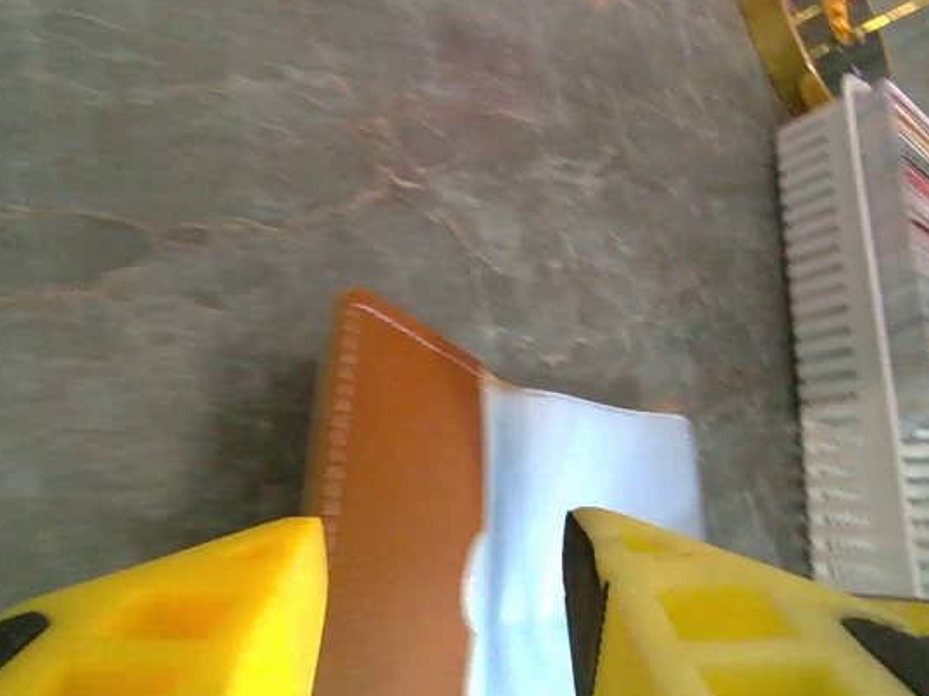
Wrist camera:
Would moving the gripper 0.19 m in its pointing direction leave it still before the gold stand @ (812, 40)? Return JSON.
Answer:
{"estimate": true}
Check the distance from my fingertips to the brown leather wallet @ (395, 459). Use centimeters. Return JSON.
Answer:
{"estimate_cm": 3.9}
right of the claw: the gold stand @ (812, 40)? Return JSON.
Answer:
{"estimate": true}
